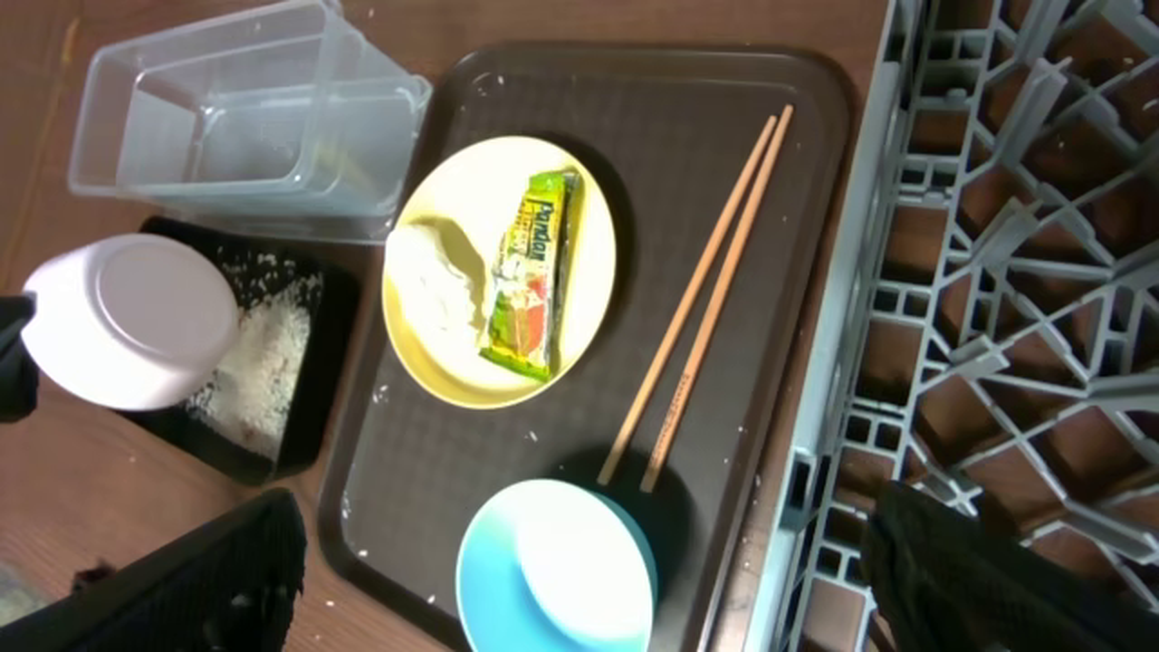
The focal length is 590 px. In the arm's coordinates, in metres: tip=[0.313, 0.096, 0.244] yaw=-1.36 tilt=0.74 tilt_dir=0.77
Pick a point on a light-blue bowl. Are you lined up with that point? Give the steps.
Light-blue bowl: at (556, 560)
Spot straight below the gripper: (778, 464)
Error right in the image ≈ -0.133 m
Error up in the image ≈ -0.061 m
Image right, in the arm's axes = (cos(yaw), sin(yaw)) = (cos(-1.36), sin(-1.36)) = (0.209, -0.978)
Image up, in the arm's axes = (-sin(yaw), cos(yaw)) = (0.978, 0.209)
Move = error right · image right + error up · image up = -0.133 · (0.209, -0.978) + (-0.061) · (0.978, 0.209) = (-0.087, 0.117) m
New position = tip + move = (0.313, 0.096) + (-0.087, 0.117) = (0.226, 0.213) m
Distance to move = √((-0.087)² + 0.117²) = 0.146 m
Lined up (within 0.02 m)? 0.146 ≥ 0.02, so no
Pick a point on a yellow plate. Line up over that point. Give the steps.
Yellow plate: at (464, 200)
Spot straight below the gripper: (778, 464)
Error right in the image ≈ -0.209 m
Error up in the image ≈ 0.184 m
Image right, in the arm's axes = (cos(yaw), sin(yaw)) = (cos(-1.36), sin(-1.36)) = (0.209, -0.978)
Image up, in the arm's axes = (-sin(yaw), cos(yaw)) = (0.978, 0.209)
Move = error right · image right + error up · image up = -0.209 · (0.209, -0.978) + 0.184 · (0.978, 0.209) = (0.136, 0.243) m
New position = tip + move = (0.313, 0.096) + (0.136, 0.243) = (0.449, 0.339) m
Distance to move = √(0.136² + 0.243²) = 0.278 m
Lined up before moving (within 0.02 m)? 0.278 ≥ 0.02, so no
